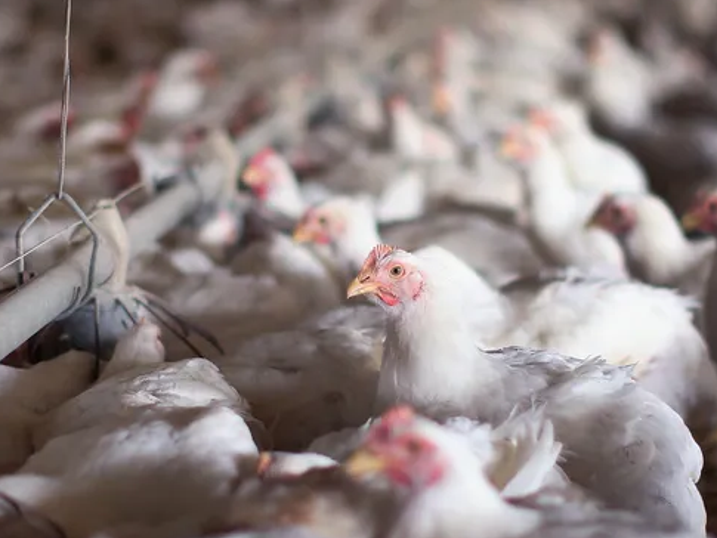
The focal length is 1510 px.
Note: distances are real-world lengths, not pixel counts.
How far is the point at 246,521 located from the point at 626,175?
193 inches

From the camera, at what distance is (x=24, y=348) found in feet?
12.2

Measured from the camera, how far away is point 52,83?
906 cm

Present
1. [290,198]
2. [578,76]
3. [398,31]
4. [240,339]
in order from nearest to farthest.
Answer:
[240,339] → [290,198] → [578,76] → [398,31]

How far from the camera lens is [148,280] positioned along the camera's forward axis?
14.4 ft

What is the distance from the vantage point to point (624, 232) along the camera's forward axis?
17.5ft

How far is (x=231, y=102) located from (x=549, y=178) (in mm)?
2806

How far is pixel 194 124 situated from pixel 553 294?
350 centimetres

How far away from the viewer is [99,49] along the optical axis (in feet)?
40.1

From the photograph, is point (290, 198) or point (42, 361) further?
point (290, 198)

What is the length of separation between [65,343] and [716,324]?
2.10 metres

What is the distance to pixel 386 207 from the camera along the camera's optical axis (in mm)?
5925

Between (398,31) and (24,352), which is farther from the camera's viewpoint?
(398,31)

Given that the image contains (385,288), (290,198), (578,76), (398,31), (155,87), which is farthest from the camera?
(398,31)

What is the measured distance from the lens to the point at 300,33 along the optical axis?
12053 mm

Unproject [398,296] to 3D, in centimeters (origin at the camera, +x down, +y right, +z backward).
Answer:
(6, 9, -325)

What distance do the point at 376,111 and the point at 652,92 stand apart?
354 centimetres

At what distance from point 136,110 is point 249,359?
170 inches

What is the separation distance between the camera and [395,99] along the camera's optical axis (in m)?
7.83

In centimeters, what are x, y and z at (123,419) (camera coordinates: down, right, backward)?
(29, -46, -293)

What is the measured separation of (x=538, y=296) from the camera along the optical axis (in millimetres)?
4056

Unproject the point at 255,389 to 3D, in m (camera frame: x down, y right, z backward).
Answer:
(0.28, -0.24, -3.49)

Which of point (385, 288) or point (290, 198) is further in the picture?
point (290, 198)
